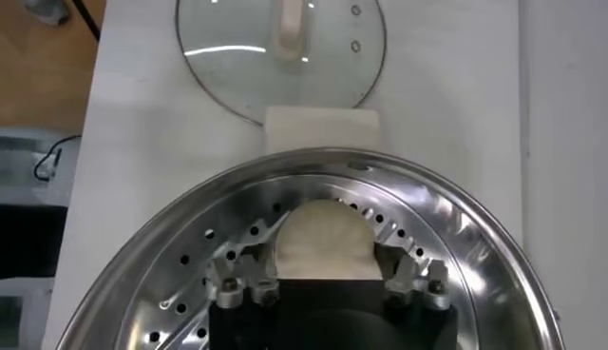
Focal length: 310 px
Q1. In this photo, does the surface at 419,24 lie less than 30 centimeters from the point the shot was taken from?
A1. no

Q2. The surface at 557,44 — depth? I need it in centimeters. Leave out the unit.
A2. 49.1

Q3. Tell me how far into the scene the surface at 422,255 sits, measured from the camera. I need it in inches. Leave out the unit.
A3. 9.9

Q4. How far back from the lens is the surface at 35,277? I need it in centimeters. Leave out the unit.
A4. 71.5

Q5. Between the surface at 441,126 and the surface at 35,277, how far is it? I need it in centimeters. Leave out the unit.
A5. 91.7

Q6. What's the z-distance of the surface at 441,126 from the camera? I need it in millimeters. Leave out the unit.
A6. 443

